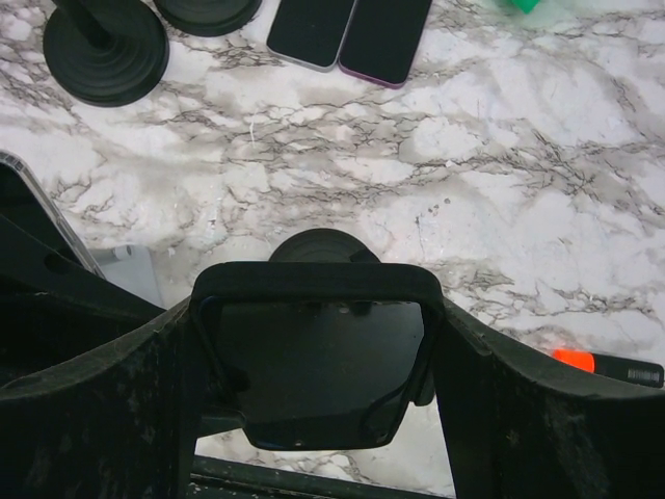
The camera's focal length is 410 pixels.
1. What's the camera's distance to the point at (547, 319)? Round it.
39 centimeters
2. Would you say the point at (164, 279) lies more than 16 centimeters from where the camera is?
yes
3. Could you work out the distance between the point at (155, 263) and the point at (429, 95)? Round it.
31 centimeters
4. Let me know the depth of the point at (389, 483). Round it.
37 centimeters
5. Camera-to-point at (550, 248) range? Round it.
40 centimeters
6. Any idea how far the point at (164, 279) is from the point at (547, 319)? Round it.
36 centimeters
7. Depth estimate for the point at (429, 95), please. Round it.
40 centimeters
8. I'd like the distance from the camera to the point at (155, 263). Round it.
38 centimeters
